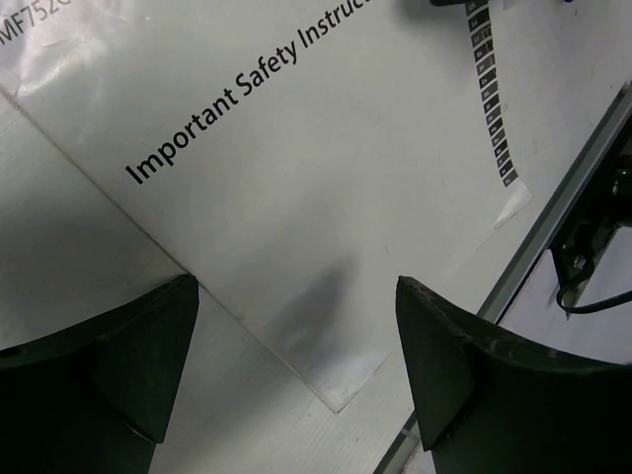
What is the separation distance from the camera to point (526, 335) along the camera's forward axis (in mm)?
336

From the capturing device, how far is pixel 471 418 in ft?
0.259

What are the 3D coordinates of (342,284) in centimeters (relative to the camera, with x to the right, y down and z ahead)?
(1.7, 2.2, 19.8)

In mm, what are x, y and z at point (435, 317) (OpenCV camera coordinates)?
(33, 20, 100)

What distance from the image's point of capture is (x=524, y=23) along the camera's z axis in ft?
0.783

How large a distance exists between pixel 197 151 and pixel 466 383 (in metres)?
0.114

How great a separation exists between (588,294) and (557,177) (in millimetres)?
180

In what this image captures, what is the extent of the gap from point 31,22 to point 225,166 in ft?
0.228

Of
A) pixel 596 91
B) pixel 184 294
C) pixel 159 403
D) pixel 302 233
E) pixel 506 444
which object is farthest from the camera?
pixel 596 91

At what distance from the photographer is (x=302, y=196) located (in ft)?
0.563

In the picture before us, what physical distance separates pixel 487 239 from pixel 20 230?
0.261m

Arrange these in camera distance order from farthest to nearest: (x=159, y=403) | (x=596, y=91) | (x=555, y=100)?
(x=596, y=91), (x=555, y=100), (x=159, y=403)

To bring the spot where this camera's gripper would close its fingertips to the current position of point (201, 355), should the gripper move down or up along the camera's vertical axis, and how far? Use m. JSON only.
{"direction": "down", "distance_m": 0.031}

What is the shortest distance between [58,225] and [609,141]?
0.426 m

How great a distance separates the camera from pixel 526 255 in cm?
31.0

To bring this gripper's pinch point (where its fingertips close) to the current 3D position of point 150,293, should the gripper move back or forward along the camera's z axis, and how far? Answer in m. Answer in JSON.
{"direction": "back", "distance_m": 0.029}

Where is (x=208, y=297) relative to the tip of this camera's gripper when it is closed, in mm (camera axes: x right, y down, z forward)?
(-35, 6, 7)

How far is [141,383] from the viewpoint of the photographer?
0.102 metres

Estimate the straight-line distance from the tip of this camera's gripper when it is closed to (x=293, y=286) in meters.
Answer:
0.031

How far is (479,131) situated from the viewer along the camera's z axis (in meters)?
0.236

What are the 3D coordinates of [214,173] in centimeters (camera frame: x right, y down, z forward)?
(-3.5, -2.5, 14.6)

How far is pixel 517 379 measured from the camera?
60 mm

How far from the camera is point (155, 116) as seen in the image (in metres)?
0.130

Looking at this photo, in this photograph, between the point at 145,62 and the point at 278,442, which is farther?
the point at 278,442

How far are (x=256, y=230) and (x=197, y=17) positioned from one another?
80mm

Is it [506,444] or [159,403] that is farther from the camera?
[159,403]

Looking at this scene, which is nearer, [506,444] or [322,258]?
[506,444]
